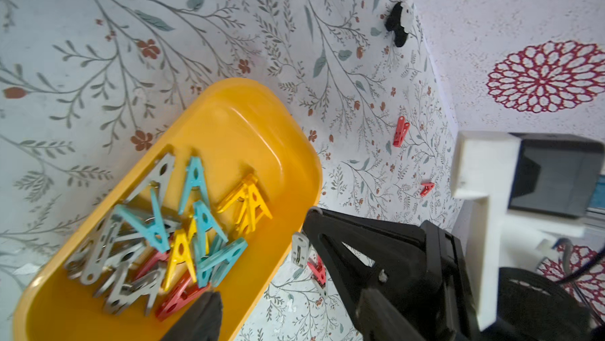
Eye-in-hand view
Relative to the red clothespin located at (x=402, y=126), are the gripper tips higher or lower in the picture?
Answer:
lower
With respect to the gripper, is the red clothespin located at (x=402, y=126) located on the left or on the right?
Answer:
right
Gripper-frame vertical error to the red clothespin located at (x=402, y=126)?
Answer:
3.4 cm down
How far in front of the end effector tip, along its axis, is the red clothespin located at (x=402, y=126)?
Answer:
39.0 cm
